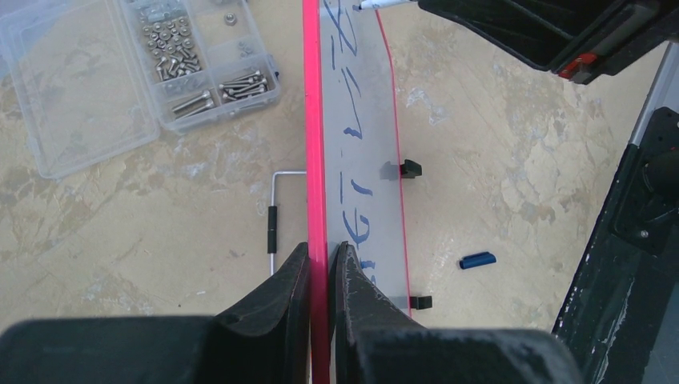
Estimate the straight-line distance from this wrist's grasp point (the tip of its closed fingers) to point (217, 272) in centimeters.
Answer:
27.0

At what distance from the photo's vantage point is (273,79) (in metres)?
0.391

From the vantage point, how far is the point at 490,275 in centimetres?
41.0

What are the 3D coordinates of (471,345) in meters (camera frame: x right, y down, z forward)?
(0.012, 0.014, 0.033)

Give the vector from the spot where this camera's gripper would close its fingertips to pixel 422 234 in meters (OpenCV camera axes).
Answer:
(0.100, 0.023, 0.261)

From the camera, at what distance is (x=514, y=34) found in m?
0.183

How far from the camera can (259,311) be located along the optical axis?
0.255 ft

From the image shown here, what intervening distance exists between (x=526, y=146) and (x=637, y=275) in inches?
8.24

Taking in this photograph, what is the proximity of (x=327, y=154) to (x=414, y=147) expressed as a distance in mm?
307

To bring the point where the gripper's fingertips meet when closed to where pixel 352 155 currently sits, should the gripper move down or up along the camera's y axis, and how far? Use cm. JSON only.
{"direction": "up", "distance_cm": 4.5}

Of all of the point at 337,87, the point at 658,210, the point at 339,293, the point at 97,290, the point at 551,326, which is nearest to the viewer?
the point at 339,293

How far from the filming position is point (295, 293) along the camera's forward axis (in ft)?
0.301

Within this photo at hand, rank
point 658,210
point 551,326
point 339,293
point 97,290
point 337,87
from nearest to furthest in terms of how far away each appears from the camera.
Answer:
point 339,293, point 337,87, point 97,290, point 551,326, point 658,210

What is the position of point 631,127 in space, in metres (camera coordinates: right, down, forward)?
(0.395, -0.093, 0.469)

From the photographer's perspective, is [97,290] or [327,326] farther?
[97,290]

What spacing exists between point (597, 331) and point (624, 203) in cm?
16.6

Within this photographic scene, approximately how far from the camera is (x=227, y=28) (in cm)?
42.3

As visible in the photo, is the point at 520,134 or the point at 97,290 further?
the point at 520,134

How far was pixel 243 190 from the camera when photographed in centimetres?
39.4

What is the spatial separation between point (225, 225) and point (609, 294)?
46.7 cm

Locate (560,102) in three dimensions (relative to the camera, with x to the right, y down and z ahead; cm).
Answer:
(29.3, -12.6, 46.2)

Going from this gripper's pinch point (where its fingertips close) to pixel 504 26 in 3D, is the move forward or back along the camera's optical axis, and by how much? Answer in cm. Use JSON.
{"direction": "forward", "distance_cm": 3.3}

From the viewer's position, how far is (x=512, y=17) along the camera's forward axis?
0.578ft

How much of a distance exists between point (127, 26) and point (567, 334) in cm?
63.6

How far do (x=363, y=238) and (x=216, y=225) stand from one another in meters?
0.245

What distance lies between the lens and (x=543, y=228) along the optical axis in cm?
42.8
